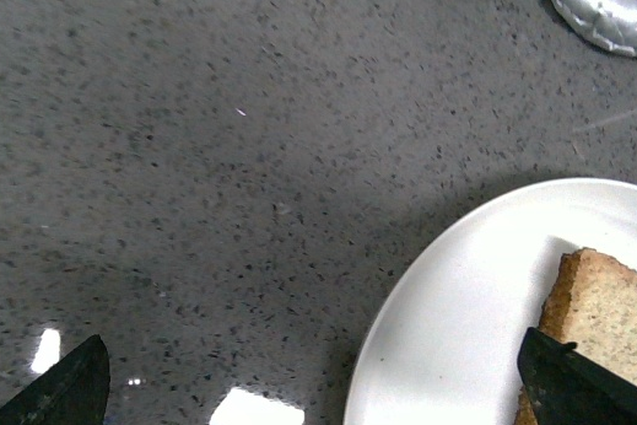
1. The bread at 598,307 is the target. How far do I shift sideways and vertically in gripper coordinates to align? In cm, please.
right by 11.0 cm / down by 3.4 cm
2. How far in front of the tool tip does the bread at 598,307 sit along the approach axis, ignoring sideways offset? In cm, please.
6.3 cm
